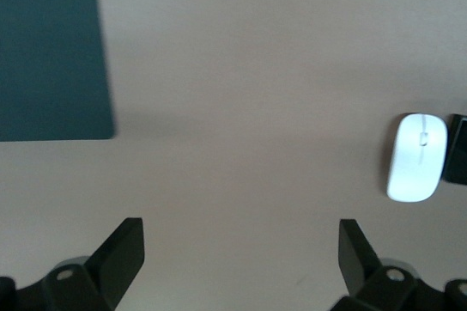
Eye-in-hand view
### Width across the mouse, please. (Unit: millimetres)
59

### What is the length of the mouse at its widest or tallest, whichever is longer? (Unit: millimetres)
109

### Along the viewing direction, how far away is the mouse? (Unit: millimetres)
379

